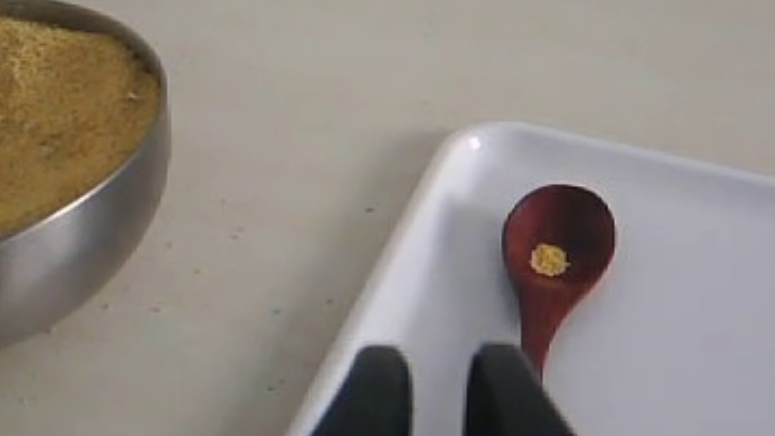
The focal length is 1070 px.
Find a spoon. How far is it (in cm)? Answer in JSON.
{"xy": [558, 231], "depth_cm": 40.4}
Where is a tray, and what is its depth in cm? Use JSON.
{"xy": [752, 372], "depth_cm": 36.6}
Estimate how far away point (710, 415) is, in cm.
34.9
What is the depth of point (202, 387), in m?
0.344
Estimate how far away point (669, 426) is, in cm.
34.4
